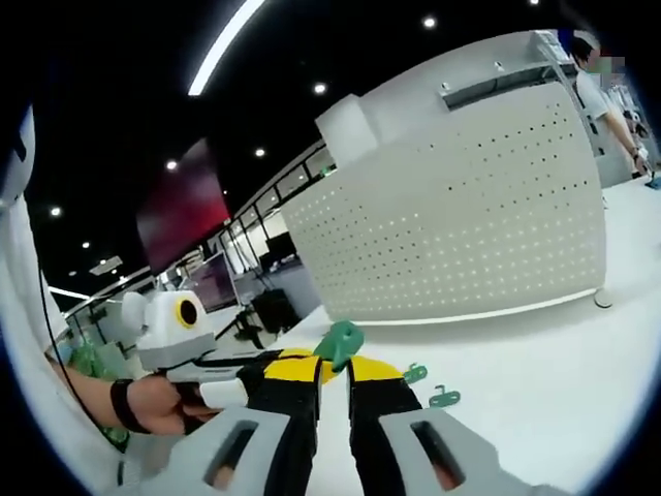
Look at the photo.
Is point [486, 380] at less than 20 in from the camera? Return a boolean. true
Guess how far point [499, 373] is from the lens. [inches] About 8.3 in from the camera.
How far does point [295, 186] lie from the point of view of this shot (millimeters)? Its depth is about 4319 mm.
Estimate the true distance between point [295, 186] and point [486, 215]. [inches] Best guess: 172.6 in.
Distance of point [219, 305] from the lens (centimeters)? Looks like 81.9 cm.
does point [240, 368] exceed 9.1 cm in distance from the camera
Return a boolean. true
